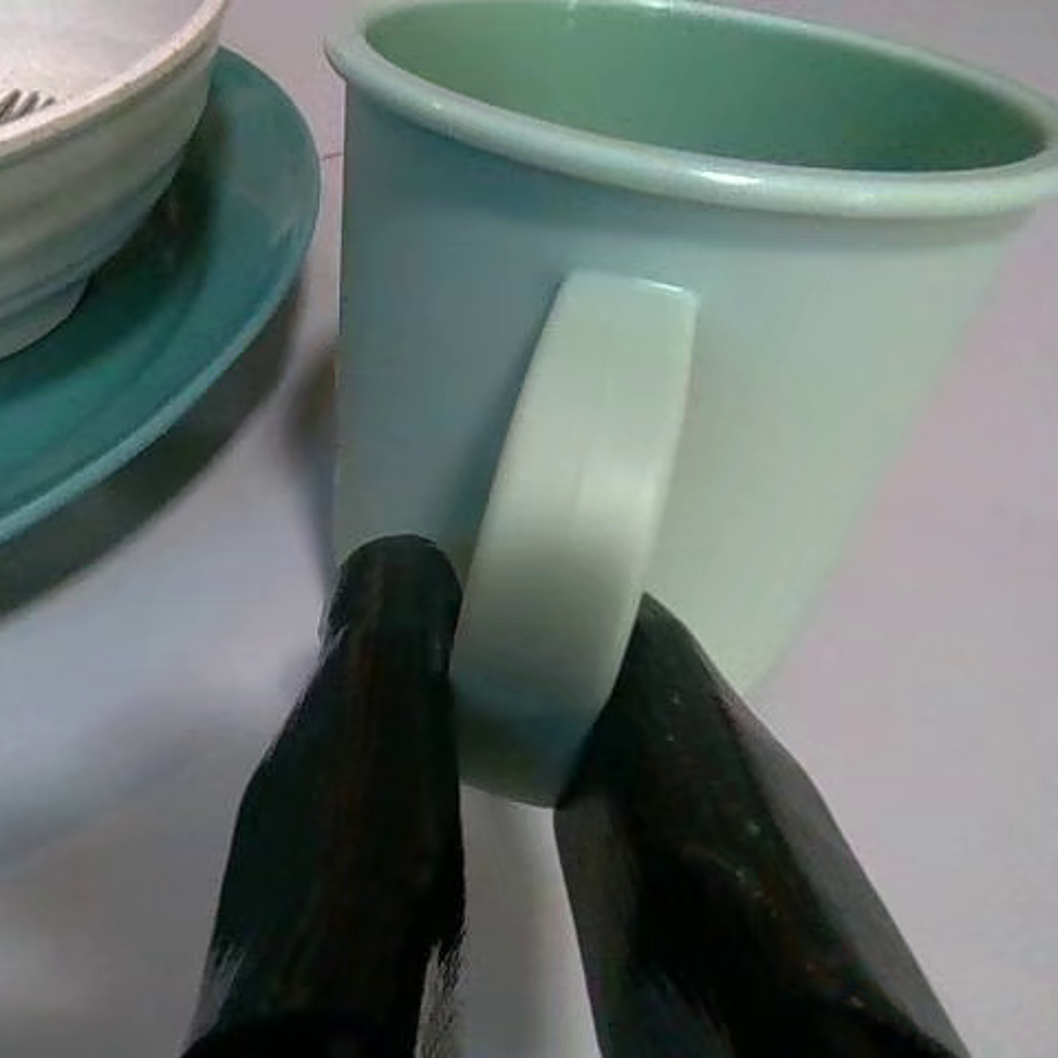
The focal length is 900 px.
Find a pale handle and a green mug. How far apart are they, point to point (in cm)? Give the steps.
Pale handle: at (583, 474), depth: about 6.9 cm
Green mug: at (671, 252), depth: about 8.0 cm
Gap across the image: about 2.3 cm
Depth gap = 8.0 - 6.9 = 1.1 cm
Straight-line distance = sqrt(gap across the image^2 + depth gap^2) = sqrt(2.3^2 + 1.1^2) = 2.5 cm
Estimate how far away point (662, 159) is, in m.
0.076
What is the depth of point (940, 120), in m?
0.123
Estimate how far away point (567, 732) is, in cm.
6.9
